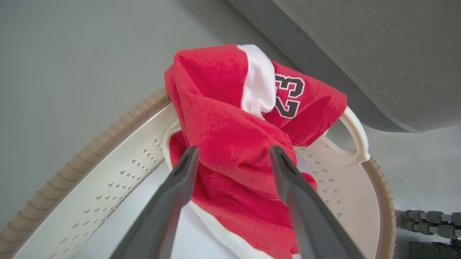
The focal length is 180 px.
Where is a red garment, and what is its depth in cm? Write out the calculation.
Pixel: (252, 204)
Opposite edges: (214, 216), (266, 57)
Size in the image = √((266 - 214)² + (216 - 57)²) = 167 px
Physical size ≈ 14.6 cm
Depth = focal length · physical size / size in the image = 180 · 14.6 / 167 = 15.7 cm
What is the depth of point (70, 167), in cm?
10.8
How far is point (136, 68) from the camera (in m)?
0.29
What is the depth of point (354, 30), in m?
0.20
